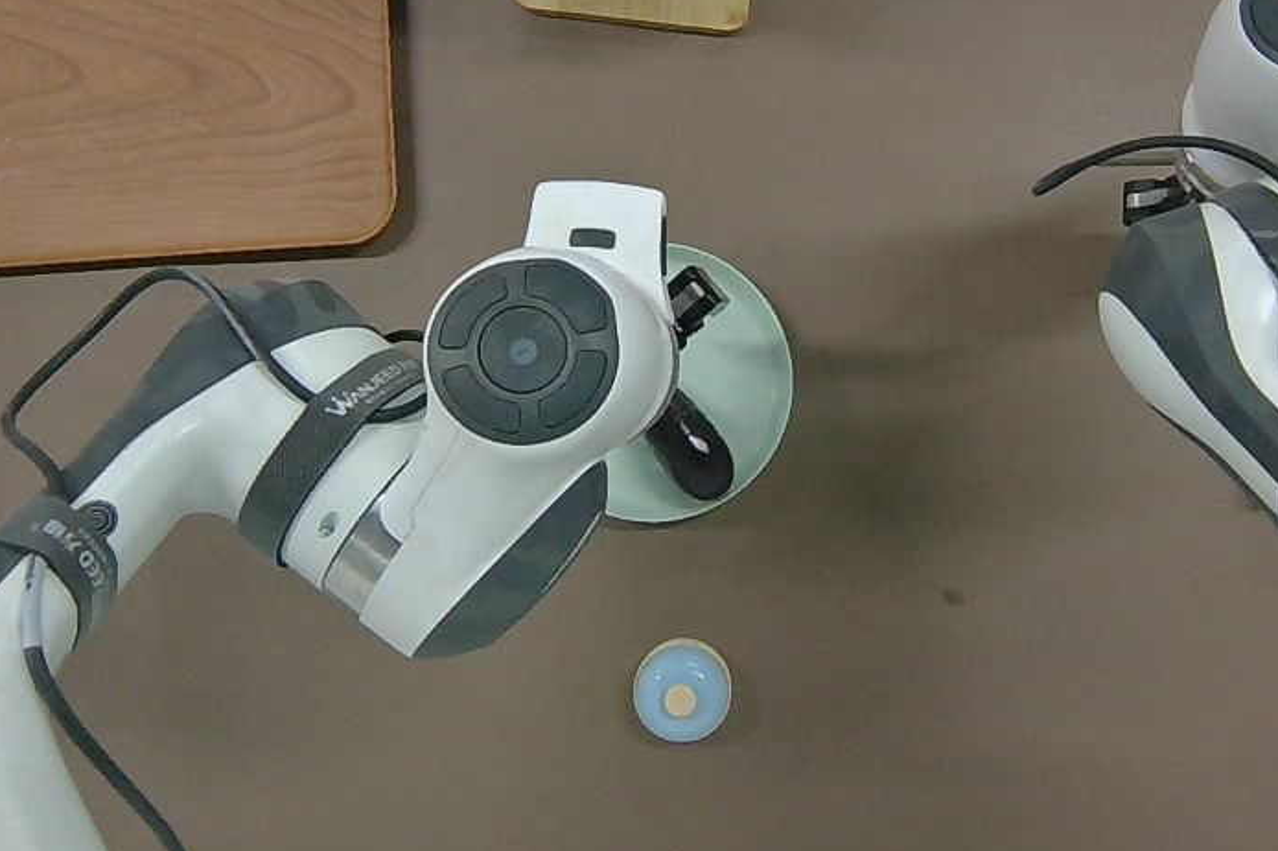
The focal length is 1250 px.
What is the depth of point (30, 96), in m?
0.855
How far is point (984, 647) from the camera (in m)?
0.838
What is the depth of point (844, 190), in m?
0.859
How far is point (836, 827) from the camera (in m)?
0.821
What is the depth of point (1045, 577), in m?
0.840
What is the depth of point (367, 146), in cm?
85.2
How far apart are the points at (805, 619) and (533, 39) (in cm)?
44.0
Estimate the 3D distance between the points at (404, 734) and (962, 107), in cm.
56.7
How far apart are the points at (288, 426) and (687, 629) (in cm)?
41.4
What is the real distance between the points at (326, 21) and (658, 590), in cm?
45.1
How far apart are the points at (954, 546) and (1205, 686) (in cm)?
19.1
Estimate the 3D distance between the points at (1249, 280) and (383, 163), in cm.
56.2
